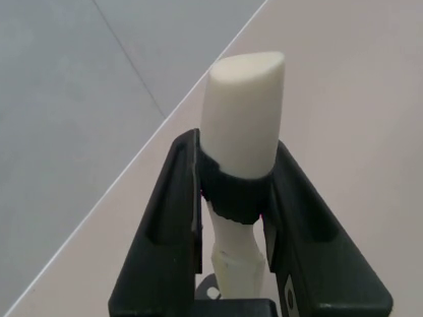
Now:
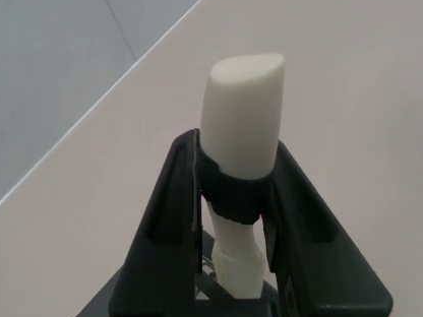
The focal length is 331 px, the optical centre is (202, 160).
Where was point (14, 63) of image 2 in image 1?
[62, 137]
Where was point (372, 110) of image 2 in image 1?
[394, 151]
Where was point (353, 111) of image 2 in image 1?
[375, 153]
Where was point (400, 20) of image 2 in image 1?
[411, 61]
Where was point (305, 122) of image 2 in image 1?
[329, 168]
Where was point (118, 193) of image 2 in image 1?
hidden
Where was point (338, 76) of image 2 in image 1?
[356, 120]
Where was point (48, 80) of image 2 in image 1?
[90, 148]
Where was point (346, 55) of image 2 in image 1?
[362, 99]
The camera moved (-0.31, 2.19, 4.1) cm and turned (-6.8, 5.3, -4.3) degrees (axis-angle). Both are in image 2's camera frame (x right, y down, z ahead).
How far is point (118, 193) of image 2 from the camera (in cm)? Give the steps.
Same point in image 1: hidden, so can't triangulate
Depth by eye ≈ 52.5 cm
